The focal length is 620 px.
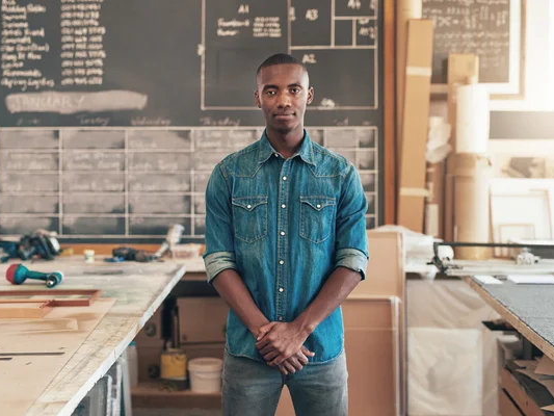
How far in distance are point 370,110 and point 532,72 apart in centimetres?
99

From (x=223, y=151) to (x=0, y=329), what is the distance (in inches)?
86.1

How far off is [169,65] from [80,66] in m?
0.55

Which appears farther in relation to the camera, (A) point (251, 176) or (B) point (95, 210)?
(B) point (95, 210)

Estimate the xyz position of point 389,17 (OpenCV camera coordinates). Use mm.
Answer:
(669, -1136, 3694)

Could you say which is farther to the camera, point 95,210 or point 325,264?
point 95,210

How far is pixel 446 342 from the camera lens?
3131mm

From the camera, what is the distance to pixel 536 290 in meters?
2.33

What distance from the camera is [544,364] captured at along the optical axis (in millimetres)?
2141

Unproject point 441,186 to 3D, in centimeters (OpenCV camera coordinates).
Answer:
(96, -12, 362)

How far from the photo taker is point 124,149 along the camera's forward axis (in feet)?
12.4

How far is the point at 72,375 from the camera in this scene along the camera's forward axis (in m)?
1.29

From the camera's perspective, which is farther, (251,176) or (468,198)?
(468,198)

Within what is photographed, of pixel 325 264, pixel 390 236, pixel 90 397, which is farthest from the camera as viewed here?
pixel 390 236

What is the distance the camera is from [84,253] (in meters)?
3.59

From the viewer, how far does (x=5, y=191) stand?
12.6 ft

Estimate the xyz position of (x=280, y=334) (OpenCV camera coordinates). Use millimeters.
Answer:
(8, 335, 1651)

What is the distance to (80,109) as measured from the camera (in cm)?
380

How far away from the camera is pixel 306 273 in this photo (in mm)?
1730

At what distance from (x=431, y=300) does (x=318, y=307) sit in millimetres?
1629

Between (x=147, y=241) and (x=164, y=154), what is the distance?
1.77 ft

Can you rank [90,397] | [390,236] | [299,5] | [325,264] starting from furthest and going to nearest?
[299,5] → [390,236] → [90,397] → [325,264]

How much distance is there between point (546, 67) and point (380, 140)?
1.07m
